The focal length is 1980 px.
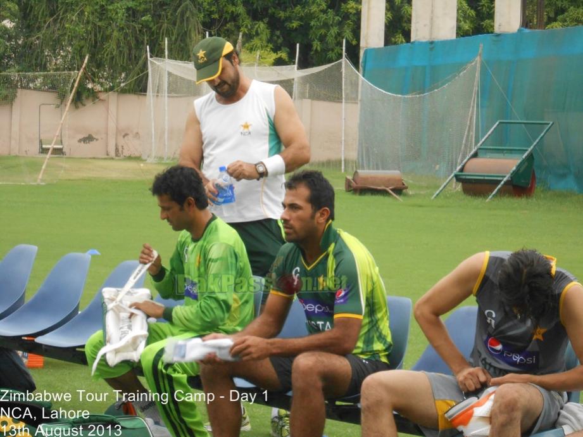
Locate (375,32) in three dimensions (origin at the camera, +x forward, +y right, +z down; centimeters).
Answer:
(5606, 238, -526)

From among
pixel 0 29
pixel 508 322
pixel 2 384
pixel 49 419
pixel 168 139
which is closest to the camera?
pixel 508 322

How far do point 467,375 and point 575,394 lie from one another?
582mm

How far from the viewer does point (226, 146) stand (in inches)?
447

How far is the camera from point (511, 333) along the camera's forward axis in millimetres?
8195

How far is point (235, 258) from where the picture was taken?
988cm

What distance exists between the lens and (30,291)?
18.0m

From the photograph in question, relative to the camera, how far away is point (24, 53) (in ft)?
233

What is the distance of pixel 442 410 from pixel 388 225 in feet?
69.9

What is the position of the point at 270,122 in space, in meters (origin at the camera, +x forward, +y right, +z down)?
(11.37, -0.12, -0.55)

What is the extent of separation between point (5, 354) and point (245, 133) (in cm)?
208

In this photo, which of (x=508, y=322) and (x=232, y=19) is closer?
(x=508, y=322)

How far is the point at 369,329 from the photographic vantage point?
9273 mm

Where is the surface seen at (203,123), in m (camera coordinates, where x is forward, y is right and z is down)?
(11.60, -0.52, -0.55)

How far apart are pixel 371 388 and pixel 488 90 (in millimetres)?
34254

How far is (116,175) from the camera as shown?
48.7 m

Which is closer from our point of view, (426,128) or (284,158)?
(284,158)

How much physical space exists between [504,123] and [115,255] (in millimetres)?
19413

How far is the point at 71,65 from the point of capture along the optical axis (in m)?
68.9

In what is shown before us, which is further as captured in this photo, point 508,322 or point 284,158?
point 284,158

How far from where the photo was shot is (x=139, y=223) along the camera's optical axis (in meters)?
28.9

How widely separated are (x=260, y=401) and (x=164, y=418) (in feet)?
1.70

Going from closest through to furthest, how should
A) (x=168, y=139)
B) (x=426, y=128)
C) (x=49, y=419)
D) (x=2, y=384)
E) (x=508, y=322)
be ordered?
(x=508, y=322) < (x=49, y=419) < (x=2, y=384) < (x=426, y=128) < (x=168, y=139)
